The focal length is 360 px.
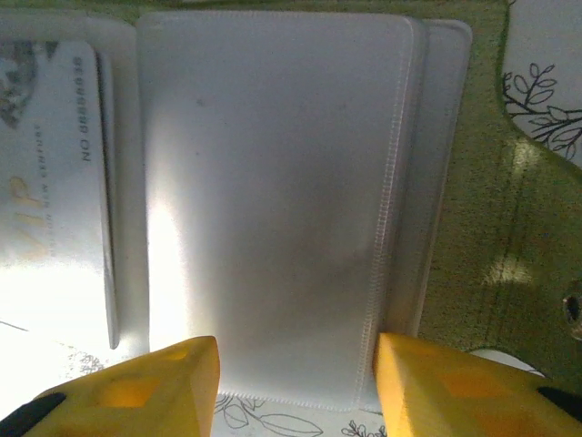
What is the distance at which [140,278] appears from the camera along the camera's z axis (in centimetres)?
10.1

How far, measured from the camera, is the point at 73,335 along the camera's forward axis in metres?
0.109

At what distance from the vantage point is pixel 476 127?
0.076m

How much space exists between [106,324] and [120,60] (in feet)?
0.240

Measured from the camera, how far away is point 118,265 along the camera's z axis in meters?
0.100

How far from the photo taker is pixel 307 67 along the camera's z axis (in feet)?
0.243

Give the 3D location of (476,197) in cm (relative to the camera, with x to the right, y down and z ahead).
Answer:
(4.1, -0.5, 8.0)

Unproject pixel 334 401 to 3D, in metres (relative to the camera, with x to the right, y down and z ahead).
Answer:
(0.011, 0.049, 0.095)

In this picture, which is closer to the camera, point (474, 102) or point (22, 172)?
point (474, 102)

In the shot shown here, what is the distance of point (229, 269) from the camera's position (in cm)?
9.0

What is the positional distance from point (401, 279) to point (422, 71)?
46 mm

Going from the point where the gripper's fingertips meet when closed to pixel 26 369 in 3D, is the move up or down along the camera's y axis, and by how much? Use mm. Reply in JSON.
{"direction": "down", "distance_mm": 25}

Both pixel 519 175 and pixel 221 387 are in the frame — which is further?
pixel 221 387

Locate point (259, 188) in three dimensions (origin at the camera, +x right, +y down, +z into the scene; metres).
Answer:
(-0.008, -0.007, 0.083)

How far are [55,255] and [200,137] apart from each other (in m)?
0.058

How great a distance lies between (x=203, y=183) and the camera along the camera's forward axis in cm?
8.6

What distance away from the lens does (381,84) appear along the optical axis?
0.073m

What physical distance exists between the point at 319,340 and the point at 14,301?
98mm

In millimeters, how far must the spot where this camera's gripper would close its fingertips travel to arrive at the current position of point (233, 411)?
43

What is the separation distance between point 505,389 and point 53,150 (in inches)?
4.53

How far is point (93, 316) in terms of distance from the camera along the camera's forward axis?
10.4 centimetres

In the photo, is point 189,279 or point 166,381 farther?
point 189,279

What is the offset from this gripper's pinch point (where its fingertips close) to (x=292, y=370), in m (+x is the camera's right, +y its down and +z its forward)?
(-0.002, 0.004, -0.002)

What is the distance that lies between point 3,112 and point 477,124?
117 mm

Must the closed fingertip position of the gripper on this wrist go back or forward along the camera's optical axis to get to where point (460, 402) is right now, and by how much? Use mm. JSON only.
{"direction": "back", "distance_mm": 34}
